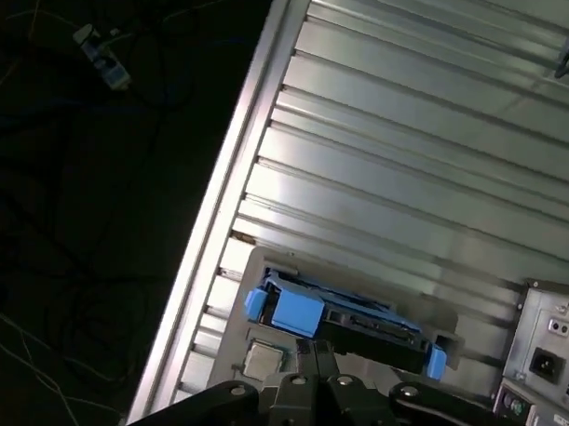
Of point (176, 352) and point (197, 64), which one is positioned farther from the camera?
point (197, 64)

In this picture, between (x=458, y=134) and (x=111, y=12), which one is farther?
(x=111, y=12)

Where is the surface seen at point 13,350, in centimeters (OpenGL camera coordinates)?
(-87.3, -44.2, -118.0)

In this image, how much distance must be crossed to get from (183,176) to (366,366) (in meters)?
0.981

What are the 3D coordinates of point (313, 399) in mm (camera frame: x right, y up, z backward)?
(8, -50, -97)

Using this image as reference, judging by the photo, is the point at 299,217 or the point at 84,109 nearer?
the point at 299,217

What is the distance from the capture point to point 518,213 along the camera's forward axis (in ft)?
1.237

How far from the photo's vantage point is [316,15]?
38.5cm

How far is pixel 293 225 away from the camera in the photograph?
14.69 inches

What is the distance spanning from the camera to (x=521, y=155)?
0.380 metres

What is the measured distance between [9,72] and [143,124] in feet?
1.465

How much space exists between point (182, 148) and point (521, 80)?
1012 mm

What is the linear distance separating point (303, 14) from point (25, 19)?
125.0 cm

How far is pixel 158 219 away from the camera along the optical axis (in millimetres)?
1196

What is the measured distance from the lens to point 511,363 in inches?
14.00

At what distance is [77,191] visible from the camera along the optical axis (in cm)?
118.9

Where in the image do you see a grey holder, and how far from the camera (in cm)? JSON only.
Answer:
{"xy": [271, 262], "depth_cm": 35.7}

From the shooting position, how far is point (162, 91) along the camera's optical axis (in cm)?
121.4

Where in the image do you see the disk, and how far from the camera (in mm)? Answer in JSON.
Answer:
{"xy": [368, 330], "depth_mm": 216}
